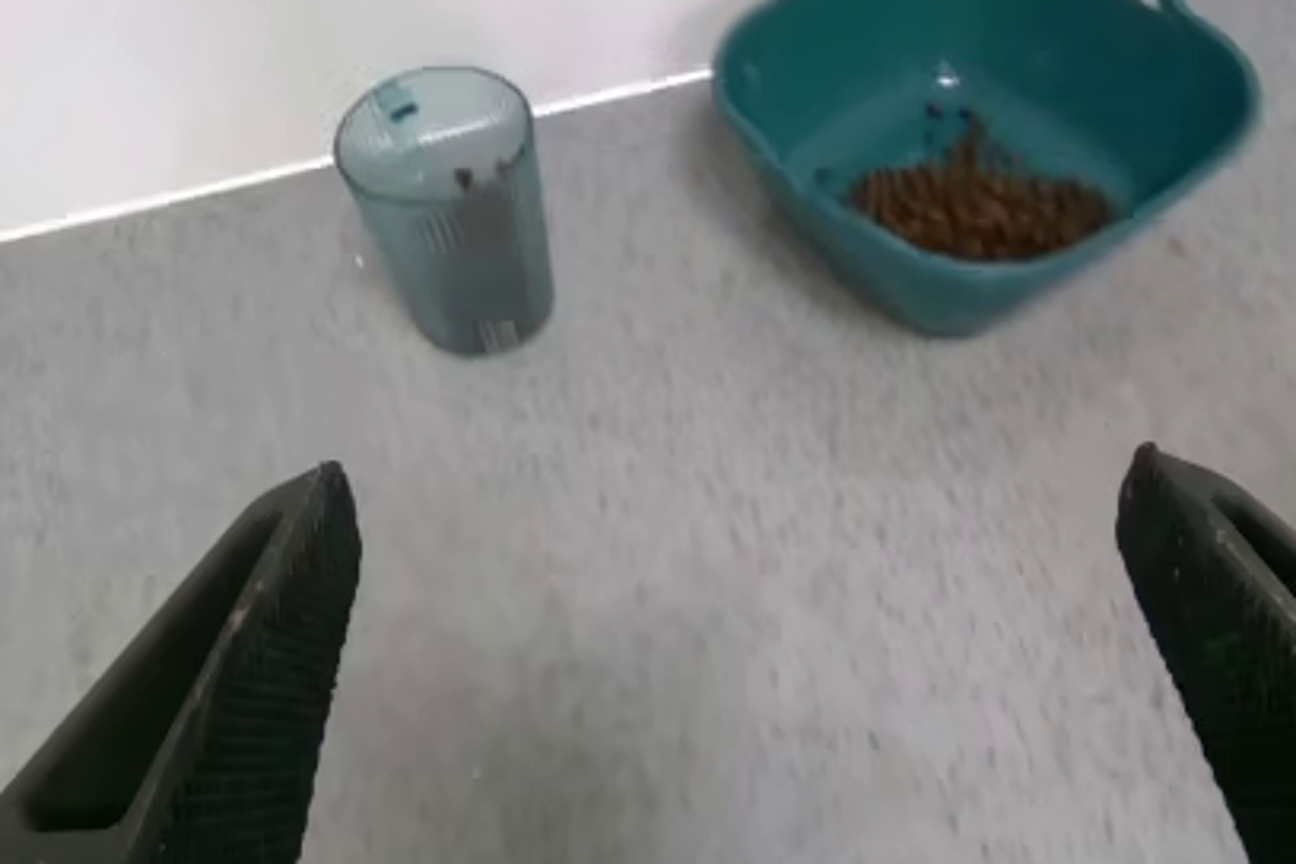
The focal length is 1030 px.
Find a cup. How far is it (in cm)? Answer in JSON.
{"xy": [443, 208], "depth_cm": 40.8}
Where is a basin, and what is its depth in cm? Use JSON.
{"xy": [1186, 93], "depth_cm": 47.4}
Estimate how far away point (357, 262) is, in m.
0.54
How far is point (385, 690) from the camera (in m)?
0.42
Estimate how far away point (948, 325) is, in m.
0.47
